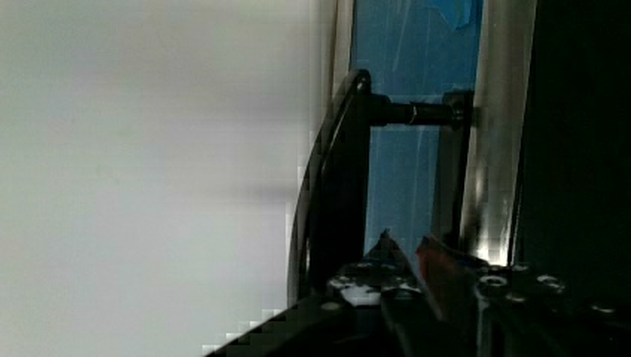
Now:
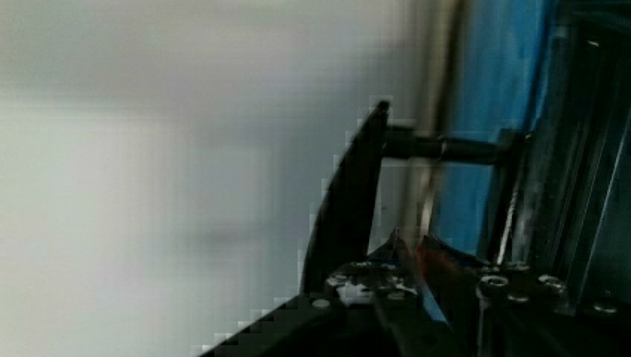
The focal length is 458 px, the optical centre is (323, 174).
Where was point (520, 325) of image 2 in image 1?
on the gripper
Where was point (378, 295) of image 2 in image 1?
on the gripper
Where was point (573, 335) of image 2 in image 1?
on the gripper
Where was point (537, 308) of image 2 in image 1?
on the gripper
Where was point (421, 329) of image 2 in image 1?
on the gripper
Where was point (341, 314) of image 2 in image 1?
on the gripper
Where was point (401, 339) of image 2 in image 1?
on the gripper
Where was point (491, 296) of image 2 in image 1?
on the gripper
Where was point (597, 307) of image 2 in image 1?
on the gripper
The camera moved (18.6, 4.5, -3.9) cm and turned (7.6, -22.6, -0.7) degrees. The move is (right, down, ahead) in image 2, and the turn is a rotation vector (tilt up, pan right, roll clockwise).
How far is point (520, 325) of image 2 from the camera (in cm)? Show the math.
Match in image 1: it moves with the camera, so can't triangulate
Depth by eye ≈ 10.8 cm
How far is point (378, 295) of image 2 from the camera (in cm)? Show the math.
Match in image 1: it moves with the camera, so can't triangulate
Depth by eye ≈ 11.2 cm
